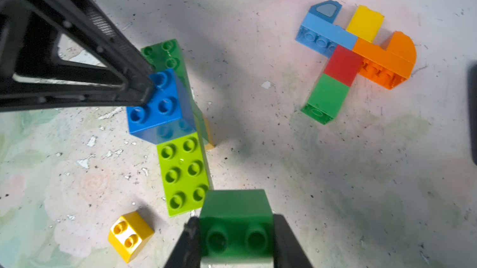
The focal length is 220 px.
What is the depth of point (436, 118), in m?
0.25
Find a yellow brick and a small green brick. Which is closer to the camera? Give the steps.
Yellow brick: pixel (131, 232), depth ~ 21.0 cm
Small green brick: pixel (182, 158), depth ~ 14.1 cm
Comparison: 14.1 < 21.0
Closer to the camera: small green brick
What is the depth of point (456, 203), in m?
0.22
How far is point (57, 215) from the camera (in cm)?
24.2
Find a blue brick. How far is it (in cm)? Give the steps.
Pixel: (161, 121)
Edges: (153, 74), (164, 142)
Apparent span = sqrt((164 - 153)**2 + (142 - 74)**2) = 69 px
Actual span ~ 4.1 cm
Depth = focal length * actual span / apparent span = 220 * 4.1 / 69 = 13.1 cm
